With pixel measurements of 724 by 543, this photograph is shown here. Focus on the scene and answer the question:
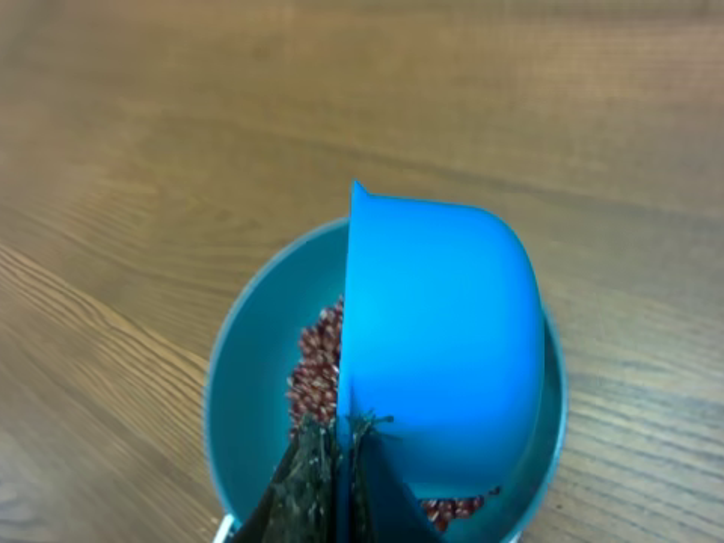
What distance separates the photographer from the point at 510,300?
10.1 cm

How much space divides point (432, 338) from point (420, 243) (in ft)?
0.068

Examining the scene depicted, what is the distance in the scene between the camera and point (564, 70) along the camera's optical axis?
0.371 m

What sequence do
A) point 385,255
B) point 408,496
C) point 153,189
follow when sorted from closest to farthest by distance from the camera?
point 408,496, point 385,255, point 153,189

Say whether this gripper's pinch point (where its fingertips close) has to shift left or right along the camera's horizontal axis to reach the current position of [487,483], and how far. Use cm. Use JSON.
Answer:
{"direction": "right", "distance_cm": 3.0}

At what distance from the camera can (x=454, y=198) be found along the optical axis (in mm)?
359

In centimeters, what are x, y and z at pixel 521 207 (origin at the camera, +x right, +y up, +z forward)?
(10.9, 4.4, 33.8)

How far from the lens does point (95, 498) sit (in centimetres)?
35.9

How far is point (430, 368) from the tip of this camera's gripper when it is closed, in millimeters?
22

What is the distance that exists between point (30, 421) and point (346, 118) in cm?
38.0

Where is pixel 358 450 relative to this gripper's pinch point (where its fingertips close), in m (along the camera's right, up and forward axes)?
(0.002, 0.006, -0.017)

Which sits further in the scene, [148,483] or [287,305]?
[148,483]

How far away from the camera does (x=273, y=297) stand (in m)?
0.270

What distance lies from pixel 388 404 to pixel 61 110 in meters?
0.690

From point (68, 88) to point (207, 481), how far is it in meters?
0.564

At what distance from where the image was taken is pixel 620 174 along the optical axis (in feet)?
1.058

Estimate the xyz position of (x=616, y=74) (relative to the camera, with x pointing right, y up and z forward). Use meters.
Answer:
(0.183, 0.142, 0.353)

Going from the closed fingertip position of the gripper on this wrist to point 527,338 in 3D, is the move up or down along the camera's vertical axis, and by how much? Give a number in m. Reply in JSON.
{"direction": "up", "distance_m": 0.021}

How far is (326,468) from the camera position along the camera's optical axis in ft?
0.234

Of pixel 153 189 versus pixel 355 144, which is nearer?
pixel 355 144

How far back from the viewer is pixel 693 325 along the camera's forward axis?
273mm

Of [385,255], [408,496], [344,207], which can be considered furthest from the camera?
[344,207]

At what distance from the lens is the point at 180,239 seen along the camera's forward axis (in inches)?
17.33

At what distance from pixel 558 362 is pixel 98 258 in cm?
43.6

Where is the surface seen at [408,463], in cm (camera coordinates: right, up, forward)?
(0.9, -4.0, 10.1)

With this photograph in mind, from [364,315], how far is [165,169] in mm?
453

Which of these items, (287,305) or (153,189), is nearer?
(287,305)
